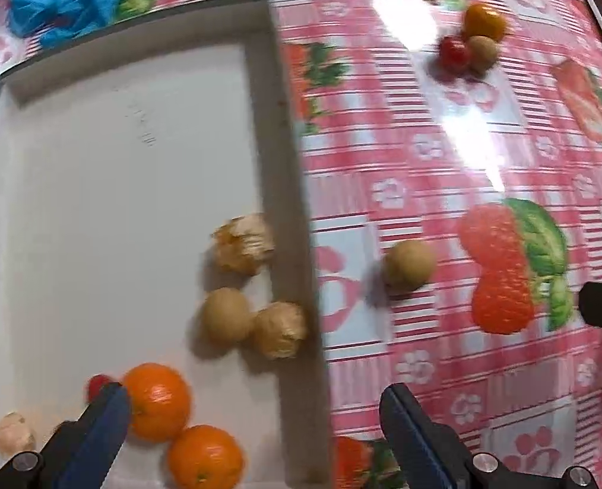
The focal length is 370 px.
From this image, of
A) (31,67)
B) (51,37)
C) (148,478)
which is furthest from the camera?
(51,37)

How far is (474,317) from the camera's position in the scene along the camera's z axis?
18.5cm

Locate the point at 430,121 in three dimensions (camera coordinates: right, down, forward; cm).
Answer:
(8.2, -7.8, 21.1)

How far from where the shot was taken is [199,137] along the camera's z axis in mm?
204

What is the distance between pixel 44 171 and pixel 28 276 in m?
0.073

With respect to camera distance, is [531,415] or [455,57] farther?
[455,57]

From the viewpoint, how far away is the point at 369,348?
0.181m

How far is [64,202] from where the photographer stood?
19.6cm

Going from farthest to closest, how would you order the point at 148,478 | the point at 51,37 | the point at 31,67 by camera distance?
the point at 51,37
the point at 31,67
the point at 148,478

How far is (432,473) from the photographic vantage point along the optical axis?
0.070m

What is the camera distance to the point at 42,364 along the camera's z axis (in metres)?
0.174

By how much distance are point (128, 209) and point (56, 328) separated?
85mm

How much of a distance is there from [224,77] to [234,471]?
0.224 m

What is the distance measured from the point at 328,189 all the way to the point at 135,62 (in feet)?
0.538

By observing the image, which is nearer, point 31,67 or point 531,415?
point 531,415

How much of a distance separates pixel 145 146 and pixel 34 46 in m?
0.194

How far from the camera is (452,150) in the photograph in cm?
20.7

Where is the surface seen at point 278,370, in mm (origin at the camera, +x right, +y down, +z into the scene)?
(-10, 63, 176)

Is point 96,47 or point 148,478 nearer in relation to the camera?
point 148,478

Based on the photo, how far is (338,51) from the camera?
22.2 centimetres

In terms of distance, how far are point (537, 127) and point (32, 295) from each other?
35.7 cm

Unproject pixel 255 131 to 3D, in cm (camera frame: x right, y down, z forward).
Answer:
(-2.5, -6.6, 20.4)

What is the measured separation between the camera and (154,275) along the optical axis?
18.6 cm
